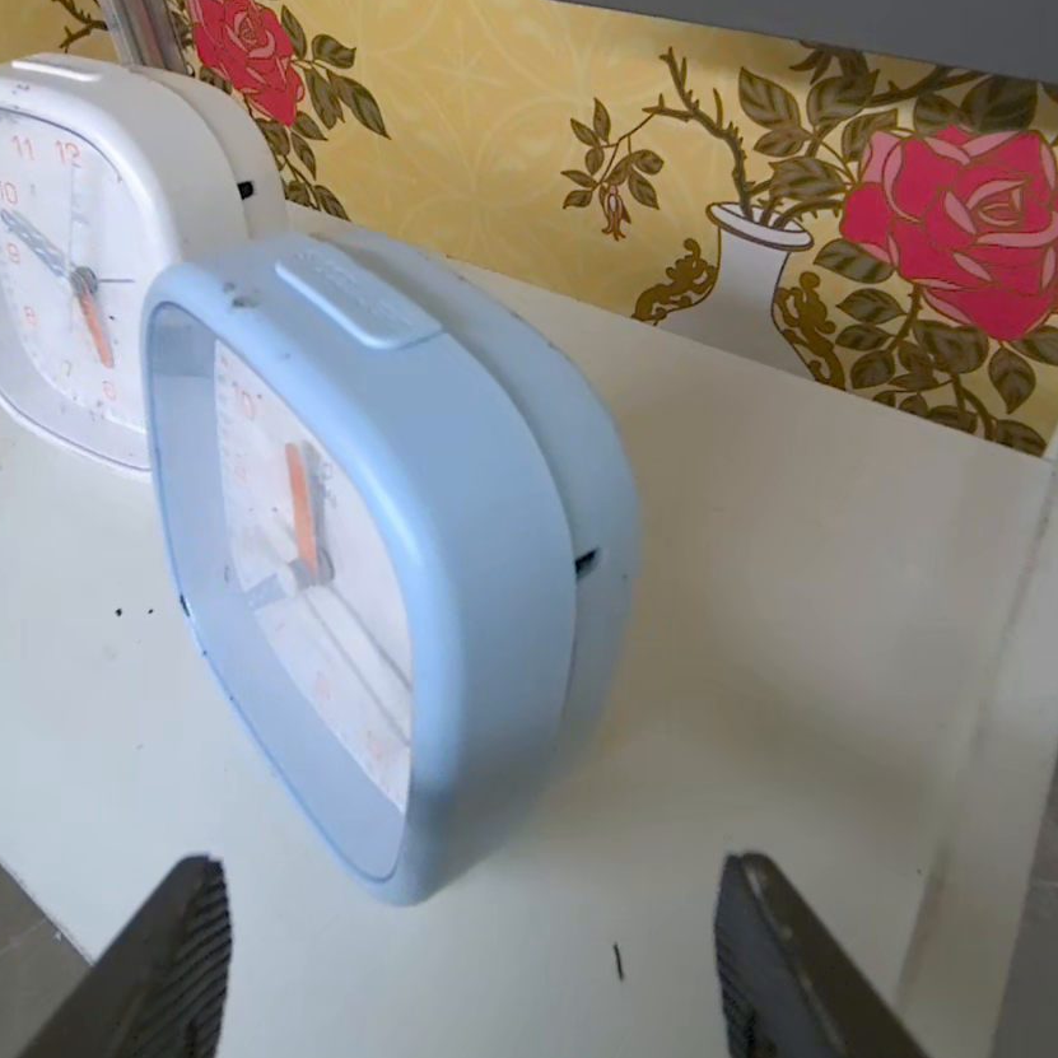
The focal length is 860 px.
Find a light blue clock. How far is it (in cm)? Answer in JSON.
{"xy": [397, 503], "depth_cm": 11.2}
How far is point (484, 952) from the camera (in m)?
0.151
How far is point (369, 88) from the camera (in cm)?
67.3
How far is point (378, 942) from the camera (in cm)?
15.4
